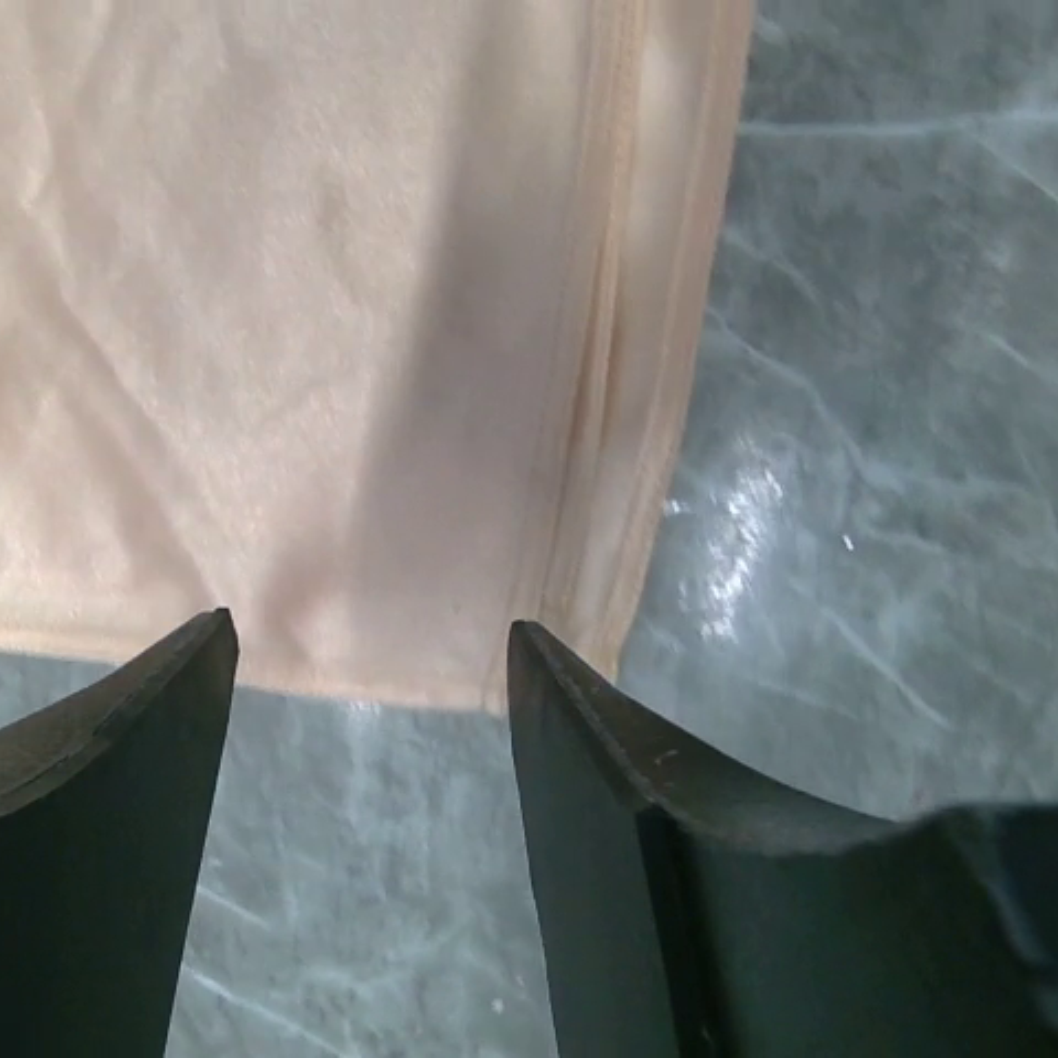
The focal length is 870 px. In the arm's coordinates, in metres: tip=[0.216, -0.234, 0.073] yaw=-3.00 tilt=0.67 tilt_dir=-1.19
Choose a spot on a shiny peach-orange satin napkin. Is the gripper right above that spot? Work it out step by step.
Shiny peach-orange satin napkin: at (124, 318)
Where the gripper would land: (428, 550)
Offset right in the image ≈ -0.074 m
Offset up in the image ≈ 0.054 m
Image right, in the arm's axes = (cos(yaw), sin(yaw)) = (cos(-3.00), sin(-3.00)) = (-0.990, -0.141)
Image up, in the arm's axes = (-sin(yaw), cos(yaw)) = (0.141, -0.990)
Move = offset right · image right + offset up · image up = -0.074 · (-0.990, -0.141) + 0.054 · (0.141, -0.990) = (0.081, -0.043) m
New position = tip + move = (0.216, -0.234) + (0.081, -0.043) = (0.297, -0.277) m
Distance to move = √(0.081² + (-0.043)²) = 0.092 m
Lined up (within 0.02 m)? 0.092 ≥ 0.02, so no
